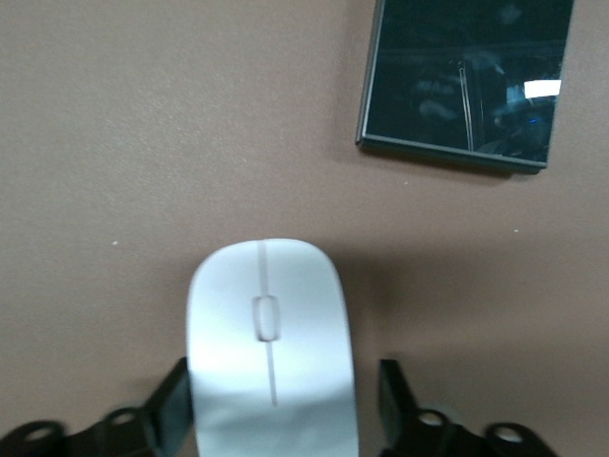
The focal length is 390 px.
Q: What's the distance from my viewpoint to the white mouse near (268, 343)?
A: About 13.9 centimeters.
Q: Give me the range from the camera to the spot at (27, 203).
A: Depth: 15.1 centimeters.
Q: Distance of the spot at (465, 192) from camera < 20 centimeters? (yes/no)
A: yes
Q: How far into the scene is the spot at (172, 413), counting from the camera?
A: 12.9 centimeters.
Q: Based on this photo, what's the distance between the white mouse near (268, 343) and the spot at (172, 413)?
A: It comes to 3.8 centimeters.
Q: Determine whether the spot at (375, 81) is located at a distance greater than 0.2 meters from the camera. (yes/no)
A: no
